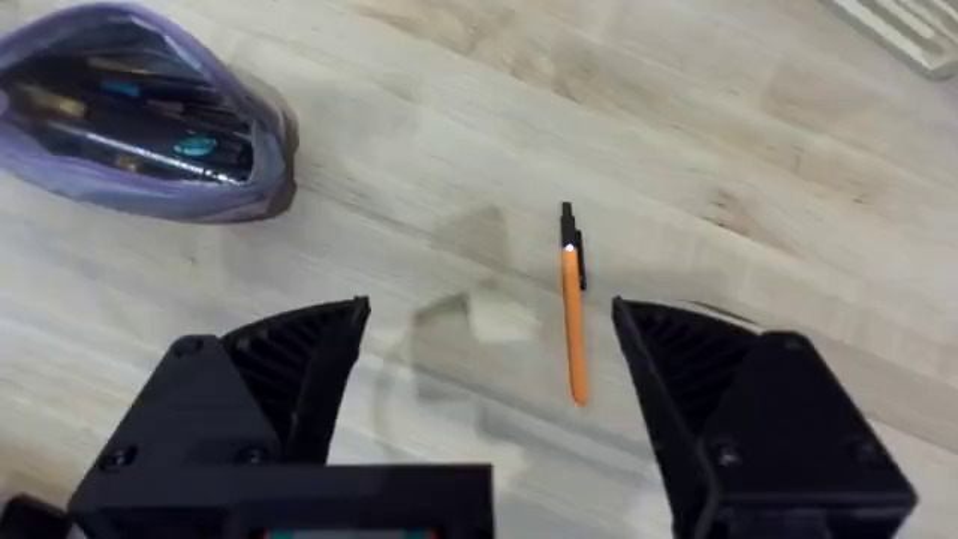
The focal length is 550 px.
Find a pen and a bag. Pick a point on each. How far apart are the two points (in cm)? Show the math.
Pen: at (574, 268), depth: about 39.1 cm
Bag: at (141, 134), depth: about 36.8 cm
Offset in the image plane: about 30.8 cm
Depth offset = 39.1 - 36.8 = 2.3 cm
Distance = sqrt(offset in the image plane^2 + depth offset^2) = sqrt(30.8^2 + 2.3^2) = 30.9 cm
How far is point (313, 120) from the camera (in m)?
0.40
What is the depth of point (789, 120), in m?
0.41
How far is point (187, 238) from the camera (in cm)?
39.5
